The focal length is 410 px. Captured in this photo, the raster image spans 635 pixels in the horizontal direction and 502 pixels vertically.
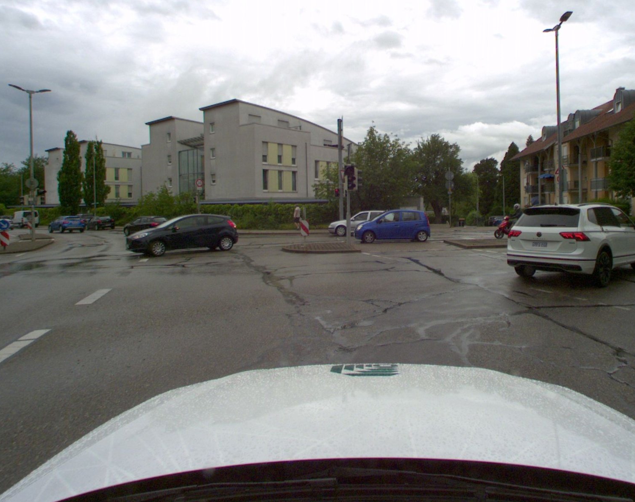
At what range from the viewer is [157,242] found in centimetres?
1521

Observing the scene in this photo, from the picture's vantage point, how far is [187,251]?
1600cm

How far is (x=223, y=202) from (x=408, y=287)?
123ft

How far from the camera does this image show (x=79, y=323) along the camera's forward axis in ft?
21.1

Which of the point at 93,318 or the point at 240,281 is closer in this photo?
the point at 93,318

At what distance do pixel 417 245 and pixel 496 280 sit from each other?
24.8ft

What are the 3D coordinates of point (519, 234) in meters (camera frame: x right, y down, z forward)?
(4.17, -0.32, 8.11)

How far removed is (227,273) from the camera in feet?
36.0

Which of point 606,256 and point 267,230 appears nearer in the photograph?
point 606,256

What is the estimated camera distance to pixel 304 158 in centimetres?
4561

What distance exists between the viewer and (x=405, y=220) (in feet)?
58.9

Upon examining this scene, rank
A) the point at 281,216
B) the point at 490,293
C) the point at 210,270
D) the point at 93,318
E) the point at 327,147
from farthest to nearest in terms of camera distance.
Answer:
the point at 327,147 → the point at 281,216 → the point at 210,270 → the point at 490,293 → the point at 93,318

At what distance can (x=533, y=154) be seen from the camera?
5274cm

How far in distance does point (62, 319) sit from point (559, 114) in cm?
1755

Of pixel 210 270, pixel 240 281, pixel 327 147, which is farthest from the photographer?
pixel 327 147

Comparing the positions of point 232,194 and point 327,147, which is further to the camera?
point 327,147

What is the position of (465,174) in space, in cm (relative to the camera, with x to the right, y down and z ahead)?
(1876, -949, 4954)

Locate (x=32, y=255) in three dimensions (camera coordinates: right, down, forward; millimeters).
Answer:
(-12223, 75, 19338)

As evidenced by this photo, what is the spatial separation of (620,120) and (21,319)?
37.4m

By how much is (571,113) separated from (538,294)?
46.5 meters

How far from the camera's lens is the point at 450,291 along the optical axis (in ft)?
25.2

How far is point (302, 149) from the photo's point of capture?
45230mm

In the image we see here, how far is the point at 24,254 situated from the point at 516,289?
19.7 m
